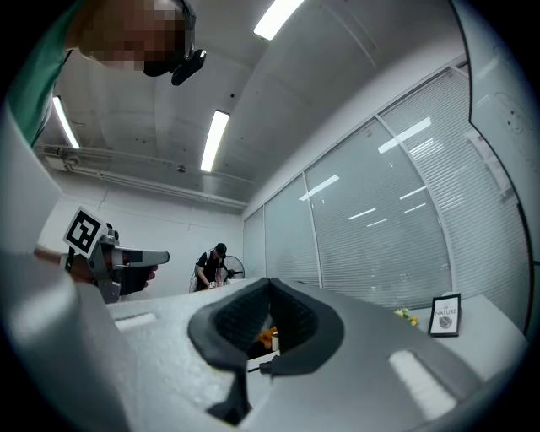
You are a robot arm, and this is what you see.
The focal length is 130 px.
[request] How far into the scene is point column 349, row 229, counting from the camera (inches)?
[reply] ~41.2in.
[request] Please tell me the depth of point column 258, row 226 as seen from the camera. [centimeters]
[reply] ~259.1cm.
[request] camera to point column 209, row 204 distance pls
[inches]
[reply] ~127.6in.
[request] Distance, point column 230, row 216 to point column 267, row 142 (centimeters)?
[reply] ~210.0cm.
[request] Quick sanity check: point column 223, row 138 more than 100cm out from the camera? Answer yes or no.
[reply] Yes.
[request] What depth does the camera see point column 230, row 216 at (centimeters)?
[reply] ~338.0cm.
